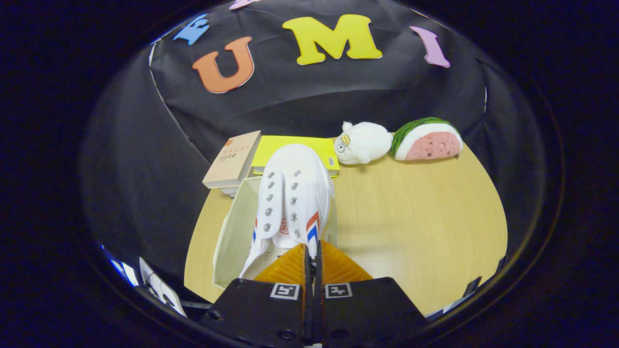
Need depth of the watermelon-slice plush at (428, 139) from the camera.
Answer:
0.375 m
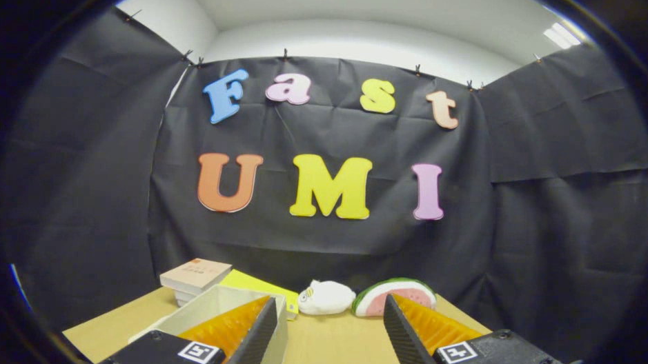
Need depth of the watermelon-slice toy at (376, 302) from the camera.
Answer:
0.584 m
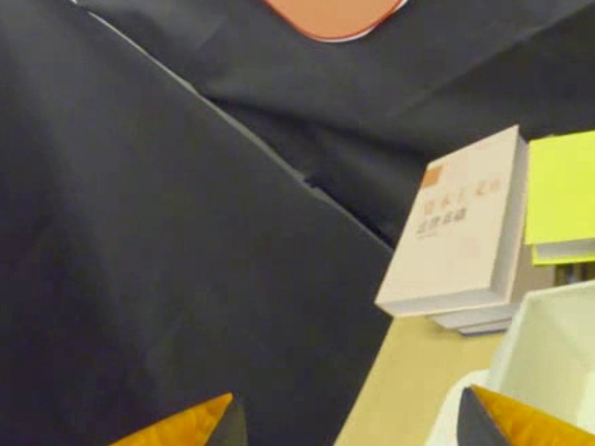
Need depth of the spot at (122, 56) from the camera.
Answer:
0.779 m
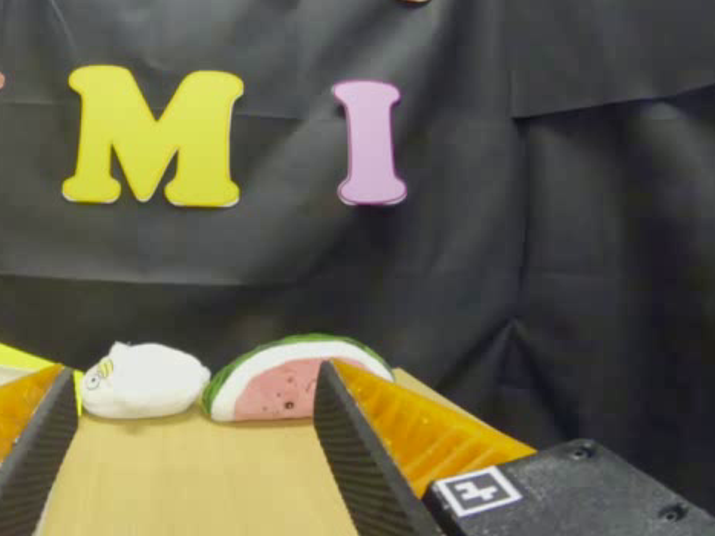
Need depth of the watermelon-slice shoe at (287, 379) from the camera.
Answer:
0.702 m
